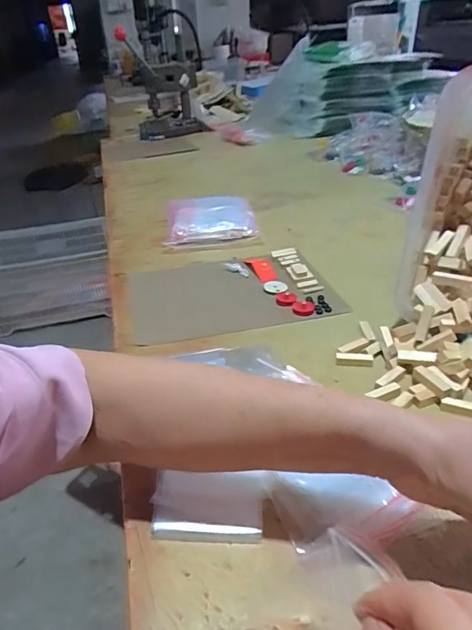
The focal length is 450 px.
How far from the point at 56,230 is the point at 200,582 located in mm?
2261

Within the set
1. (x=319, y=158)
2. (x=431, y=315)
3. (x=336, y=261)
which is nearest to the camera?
(x=431, y=315)

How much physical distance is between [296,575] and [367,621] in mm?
121

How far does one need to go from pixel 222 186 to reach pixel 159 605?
106.9 centimetres

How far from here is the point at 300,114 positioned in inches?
66.25

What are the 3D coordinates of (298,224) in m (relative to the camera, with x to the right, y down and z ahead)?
(0.122, -0.177, 0.918)

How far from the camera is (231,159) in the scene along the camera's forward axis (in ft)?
4.443

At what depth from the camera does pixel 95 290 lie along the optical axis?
215.8 cm

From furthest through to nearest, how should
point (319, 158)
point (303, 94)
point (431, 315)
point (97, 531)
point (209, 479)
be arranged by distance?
point (303, 94) > point (319, 158) > point (97, 531) > point (431, 315) > point (209, 479)

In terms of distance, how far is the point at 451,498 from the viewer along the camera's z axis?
0.885 feet

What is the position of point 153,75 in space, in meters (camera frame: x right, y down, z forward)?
(-0.341, -0.970, 1.898)

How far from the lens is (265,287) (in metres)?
0.680

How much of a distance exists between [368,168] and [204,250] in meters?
0.585

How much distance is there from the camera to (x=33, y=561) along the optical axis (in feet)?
3.647

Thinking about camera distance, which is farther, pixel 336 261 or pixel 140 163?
pixel 140 163

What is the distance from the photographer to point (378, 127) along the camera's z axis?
1468mm

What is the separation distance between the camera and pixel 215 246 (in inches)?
32.80

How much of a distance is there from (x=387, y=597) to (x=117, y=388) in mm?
208

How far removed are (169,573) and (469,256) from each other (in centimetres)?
45.5

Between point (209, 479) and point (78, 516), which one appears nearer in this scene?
point (209, 479)

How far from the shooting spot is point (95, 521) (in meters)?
1.180

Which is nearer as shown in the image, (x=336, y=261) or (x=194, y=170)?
(x=336, y=261)

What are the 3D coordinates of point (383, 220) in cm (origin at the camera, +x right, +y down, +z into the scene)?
(27.3, -17.5, 87.2)
